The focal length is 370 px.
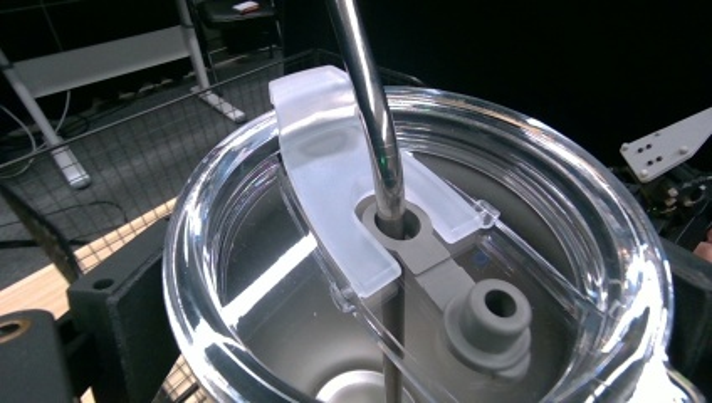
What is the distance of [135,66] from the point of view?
67.28 inches

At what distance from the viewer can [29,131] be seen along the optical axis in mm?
1609

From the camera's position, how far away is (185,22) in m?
1.717

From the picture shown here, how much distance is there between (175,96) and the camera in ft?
6.511

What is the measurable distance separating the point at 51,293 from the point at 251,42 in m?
2.273

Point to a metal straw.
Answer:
(370, 118)

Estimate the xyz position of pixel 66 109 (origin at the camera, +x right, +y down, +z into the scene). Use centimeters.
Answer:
(-137.1, -43.5, 170.9)

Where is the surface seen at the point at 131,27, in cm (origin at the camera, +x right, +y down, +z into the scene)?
(-102.2, -79.4, 164.7)

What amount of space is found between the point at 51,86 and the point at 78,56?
0.553ft

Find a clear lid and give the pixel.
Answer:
[420,244]

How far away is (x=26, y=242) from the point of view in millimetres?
1224

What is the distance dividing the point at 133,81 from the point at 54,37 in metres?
0.478

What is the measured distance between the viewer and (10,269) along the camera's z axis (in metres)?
1.144

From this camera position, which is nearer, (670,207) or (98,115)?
(670,207)

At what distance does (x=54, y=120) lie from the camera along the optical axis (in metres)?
1.708

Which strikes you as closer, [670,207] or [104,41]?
[670,207]

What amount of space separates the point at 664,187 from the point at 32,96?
2.035 meters

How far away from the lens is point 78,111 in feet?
6.006
